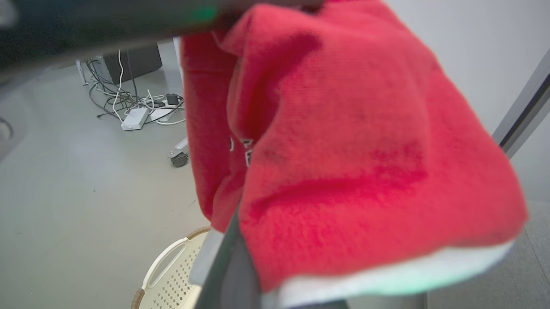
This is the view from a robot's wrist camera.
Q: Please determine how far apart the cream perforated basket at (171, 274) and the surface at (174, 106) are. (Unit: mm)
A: Around 1064 mm.
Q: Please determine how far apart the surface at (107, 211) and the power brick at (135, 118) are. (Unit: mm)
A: Around 628 mm.
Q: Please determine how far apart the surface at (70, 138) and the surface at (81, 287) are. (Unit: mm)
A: Around 864 mm.
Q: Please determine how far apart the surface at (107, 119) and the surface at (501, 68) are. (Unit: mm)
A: Around 1635 mm.
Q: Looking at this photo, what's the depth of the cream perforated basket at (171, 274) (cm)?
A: Around 42.7 cm.
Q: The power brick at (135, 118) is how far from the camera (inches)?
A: Around 44.7 in.
